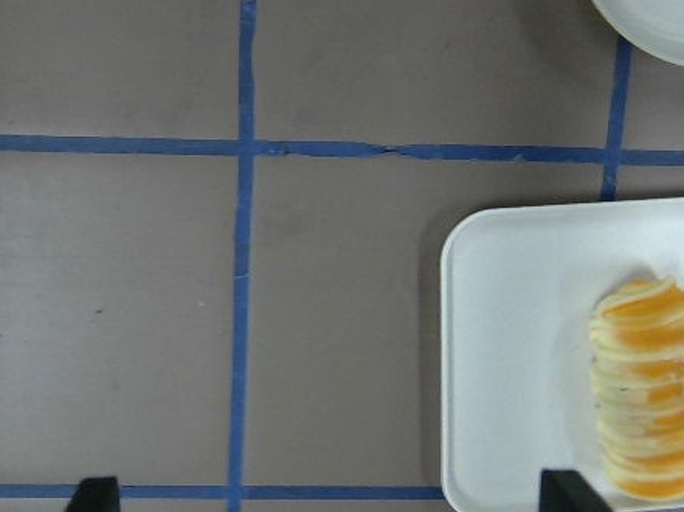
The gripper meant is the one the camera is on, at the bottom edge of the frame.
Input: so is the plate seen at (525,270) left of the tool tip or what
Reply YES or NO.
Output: NO
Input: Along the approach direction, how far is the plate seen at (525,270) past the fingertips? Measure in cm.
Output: approximately 32.0 cm
